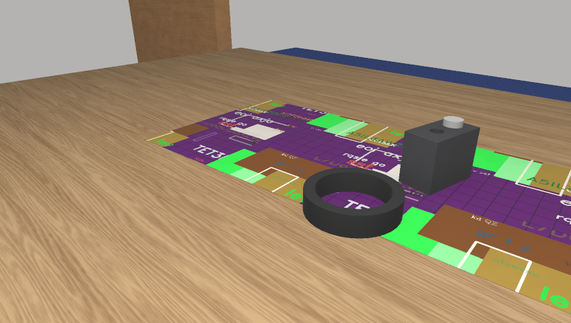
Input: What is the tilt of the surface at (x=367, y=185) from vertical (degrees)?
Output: 0 deg
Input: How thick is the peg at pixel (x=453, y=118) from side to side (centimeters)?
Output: 2.1 cm
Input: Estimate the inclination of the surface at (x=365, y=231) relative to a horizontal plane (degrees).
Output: 90 deg
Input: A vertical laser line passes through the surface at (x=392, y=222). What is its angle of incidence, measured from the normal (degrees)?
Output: 90 deg
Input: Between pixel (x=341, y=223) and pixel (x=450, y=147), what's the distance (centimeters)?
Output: 15.6 cm
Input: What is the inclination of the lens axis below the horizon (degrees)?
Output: 24 deg
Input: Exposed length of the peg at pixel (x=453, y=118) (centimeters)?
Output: 0.7 cm
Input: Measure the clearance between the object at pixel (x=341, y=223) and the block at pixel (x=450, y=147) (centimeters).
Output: 3.8 cm
